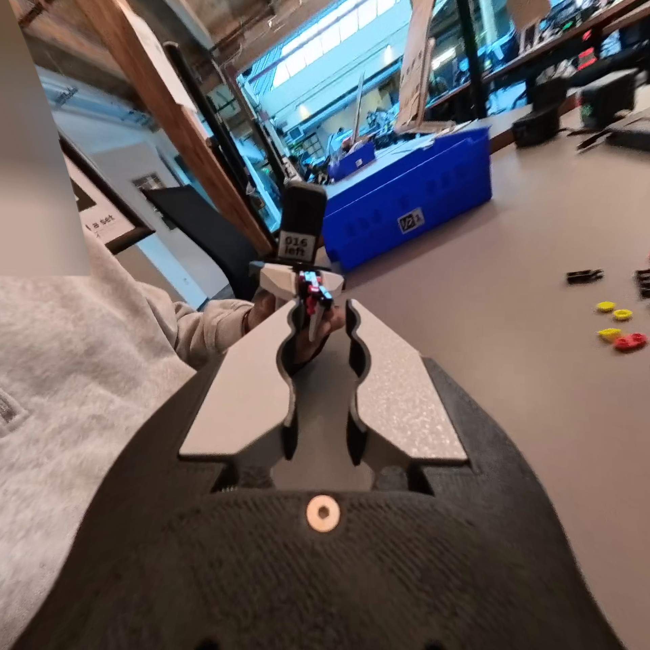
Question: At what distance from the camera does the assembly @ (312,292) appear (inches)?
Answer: The depth is 6.3 inches.

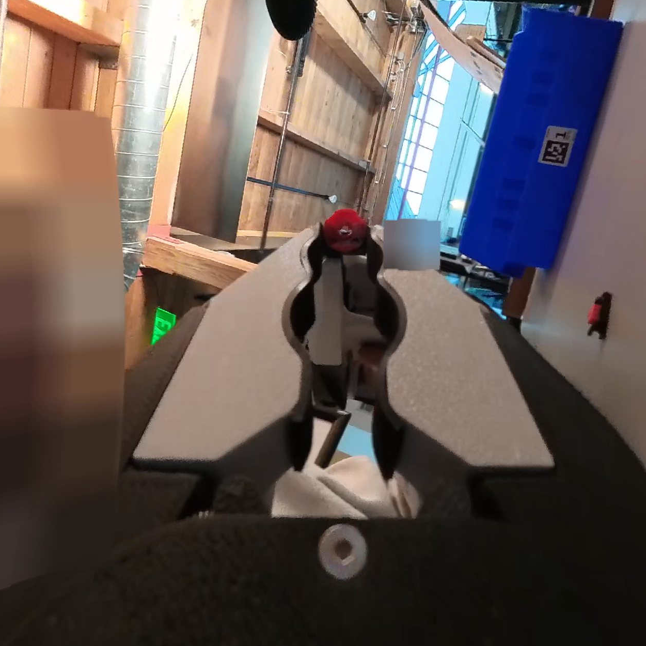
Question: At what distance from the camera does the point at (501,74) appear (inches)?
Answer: The depth is 42.6 inches.

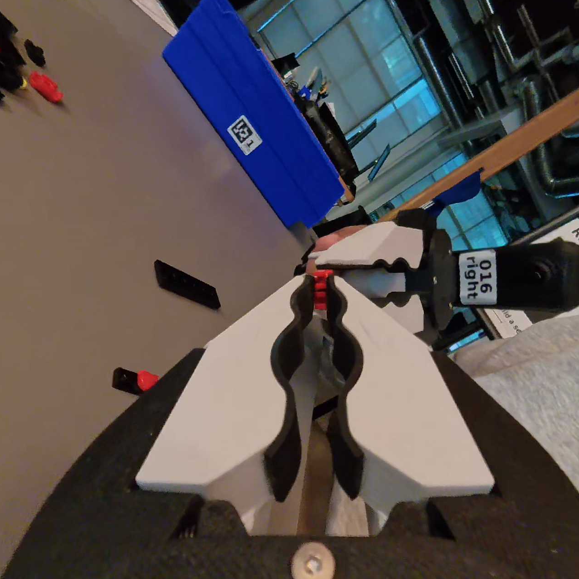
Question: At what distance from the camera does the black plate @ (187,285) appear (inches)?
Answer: The depth is 9.0 inches.

